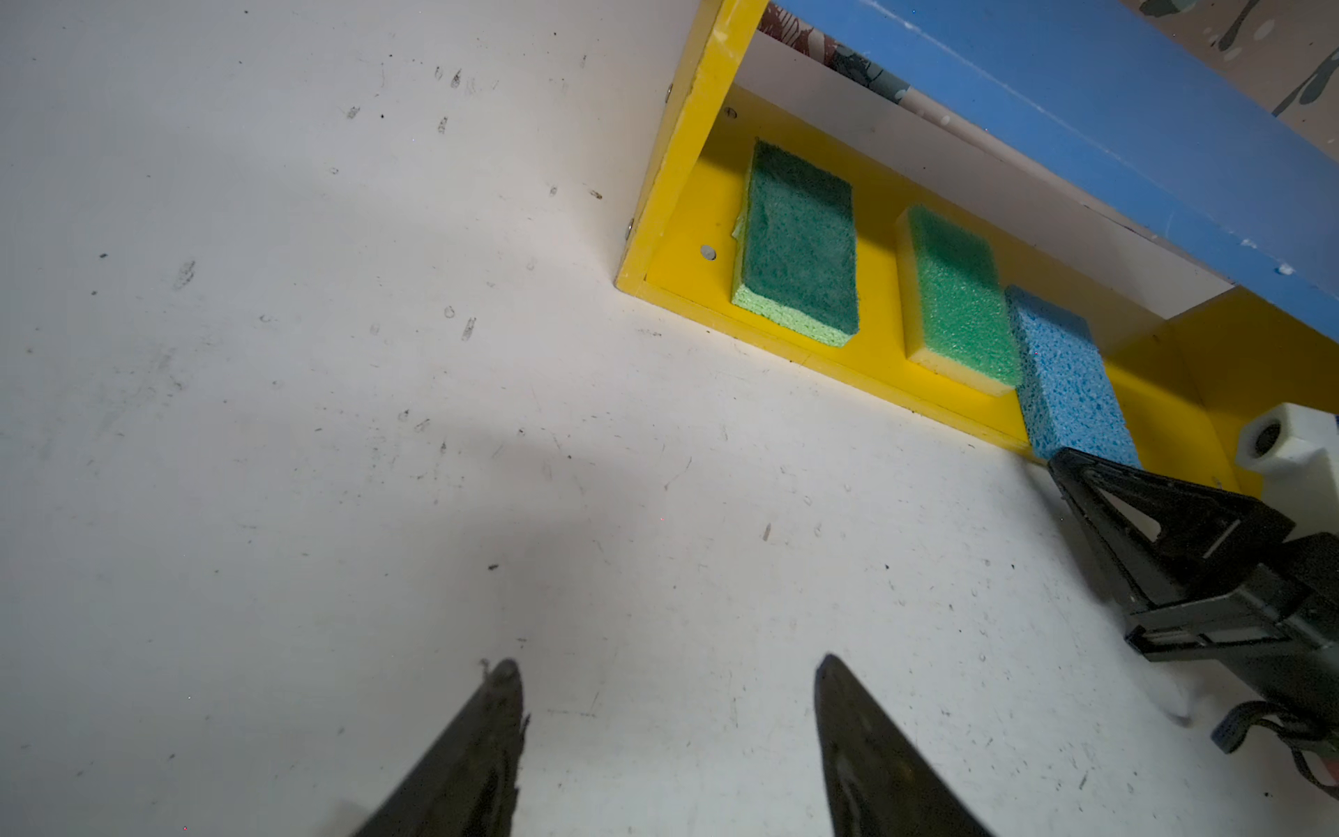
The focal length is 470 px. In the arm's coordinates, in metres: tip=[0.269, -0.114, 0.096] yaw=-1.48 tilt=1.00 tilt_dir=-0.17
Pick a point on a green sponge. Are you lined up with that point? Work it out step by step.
Green sponge: at (797, 224)
Where the gripper would land, going straight down: (577, 674)
Gap right in the image ≈ 0.100 m
Gap up in the image ≈ 0.211 m
Image right, in the arm's axes = (cos(yaw), sin(yaw)) = (cos(-1.48), sin(-1.48)) = (0.091, -0.996)
Image up, in the arm's axes = (-sin(yaw), cos(yaw)) = (0.996, 0.091)
Move = gap right * image right + gap up * image up = 0.100 * (0.091, -0.996) + 0.211 * (0.996, 0.091) = (0.219, -0.080) m
Goal = tip + move = (0.269, -0.114) + (0.219, -0.080) = (0.488, -0.194) m
Length of the move = sqrt(0.219^2 + (-0.080)^2) = 0.233 m
Lined up (within 0.02 m)? 0.233 >= 0.02, so no
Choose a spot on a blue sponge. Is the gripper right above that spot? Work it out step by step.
Blue sponge: at (1067, 396)
Where the gripper would land, going straight down: (577, 674)
Gap right in the image ≈ 0.297 m
Gap up in the image ≈ 0.147 m
Image right, in the arm's axes = (cos(yaw), sin(yaw)) = (cos(-1.48), sin(-1.48)) = (0.091, -0.996)
Image up, in the arm's axes = (-sin(yaw), cos(yaw)) = (0.996, 0.091)
Move = gap right * image right + gap up * image up = 0.297 * (0.091, -0.996) + 0.147 * (0.996, 0.091) = (0.173, -0.282) m
Goal = tip + move = (0.269, -0.114) + (0.173, -0.282) = (0.442, -0.396) m
Length of the move = sqrt(0.173^2 + (-0.282)^2) = 0.331 m
Lined up (within 0.02 m)? 0.331 >= 0.02, so no
